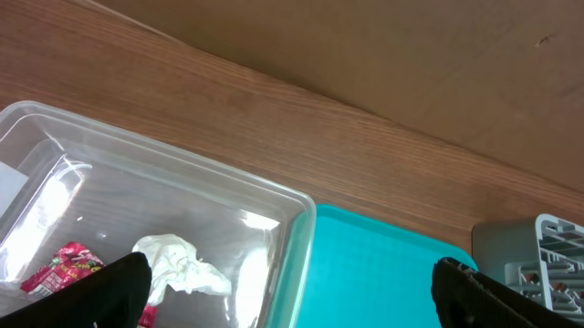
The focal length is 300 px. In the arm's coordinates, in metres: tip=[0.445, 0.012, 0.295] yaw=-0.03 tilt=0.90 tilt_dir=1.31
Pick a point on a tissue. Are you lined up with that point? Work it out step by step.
Tissue: at (178, 267)
Spot straight below the gripper: (222, 285)
Error right in the picture ≈ -0.050 m
Error up in the picture ≈ 0.017 m
Picture right, in the arm's axes = (cos(yaw), sin(yaw)) = (cos(-0.03), sin(-0.03)) = (1.000, -0.030)
Picture up, in the arm's axes = (-sin(yaw), cos(yaw)) = (0.030, 1.000)
Move = error right × picture right + error up × picture up = -0.050 × (1.000, -0.030) + 0.017 × (0.030, 1.000) = (-0.049, 0.019) m
New position = tip + move = (0.445, 0.012) + (-0.049, 0.019) = (0.396, 0.031) m
Length of the move = √((-0.049)² + 0.019²) = 0.053 m
Lined up (within 0.02 m)? 0.053 ≥ 0.02, so no
